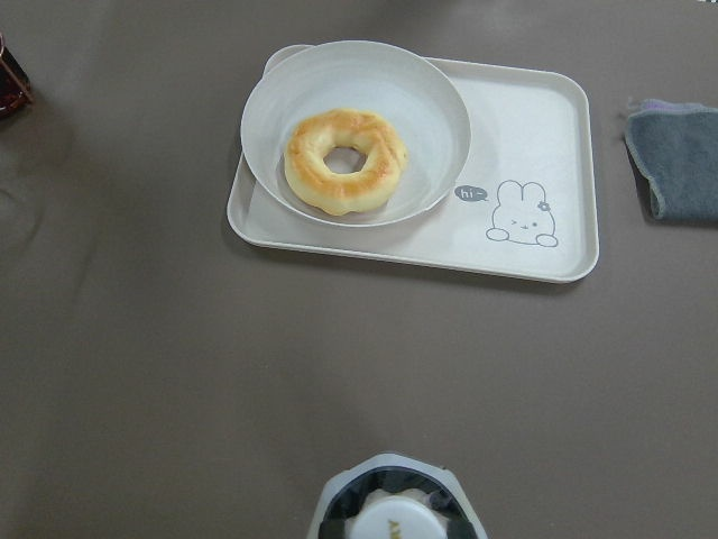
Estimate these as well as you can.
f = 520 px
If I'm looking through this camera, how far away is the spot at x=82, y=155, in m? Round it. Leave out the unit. 0.46
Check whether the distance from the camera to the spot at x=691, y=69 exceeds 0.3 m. yes
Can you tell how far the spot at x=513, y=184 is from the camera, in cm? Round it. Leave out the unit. 46
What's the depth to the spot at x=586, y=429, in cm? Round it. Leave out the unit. 37
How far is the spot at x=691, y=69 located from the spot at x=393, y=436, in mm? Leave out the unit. 470
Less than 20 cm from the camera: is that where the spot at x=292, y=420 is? no
